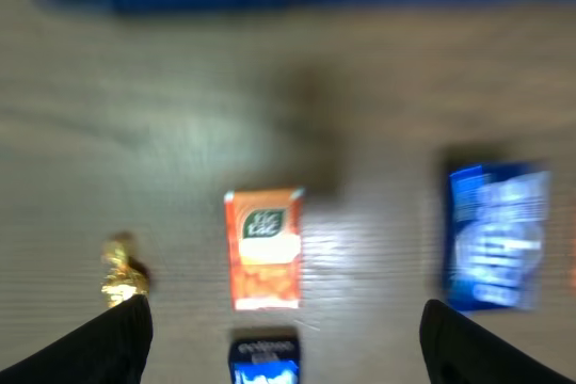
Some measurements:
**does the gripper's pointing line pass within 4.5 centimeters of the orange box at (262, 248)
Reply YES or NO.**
YES.

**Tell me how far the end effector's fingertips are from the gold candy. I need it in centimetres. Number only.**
11.7

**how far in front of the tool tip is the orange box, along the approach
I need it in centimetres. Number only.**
6.3

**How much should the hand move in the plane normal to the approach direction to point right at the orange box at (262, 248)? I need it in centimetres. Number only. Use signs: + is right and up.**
[-1.2, -2.1]

